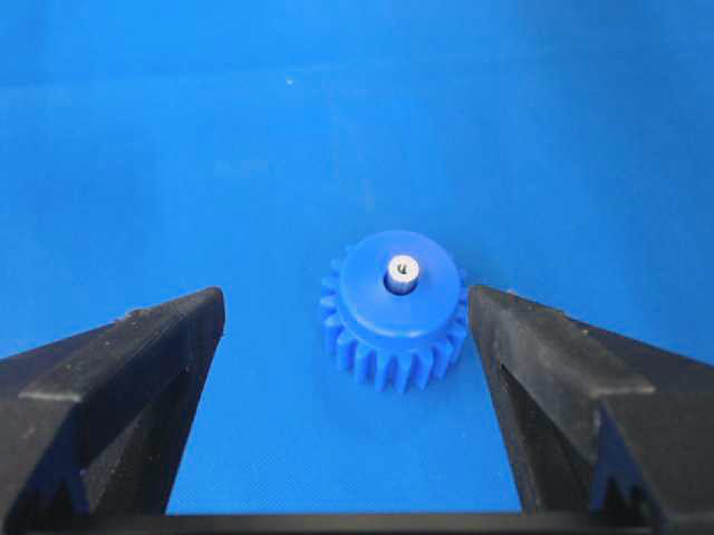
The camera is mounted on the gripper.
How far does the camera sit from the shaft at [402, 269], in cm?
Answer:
28.9 centimetres
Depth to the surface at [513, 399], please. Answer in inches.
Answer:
5.1 inches
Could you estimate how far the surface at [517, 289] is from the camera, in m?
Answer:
0.341 metres
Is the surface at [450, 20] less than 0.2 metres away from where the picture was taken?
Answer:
no
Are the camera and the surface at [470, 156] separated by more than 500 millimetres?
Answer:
no
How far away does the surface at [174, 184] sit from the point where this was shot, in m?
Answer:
0.363 metres
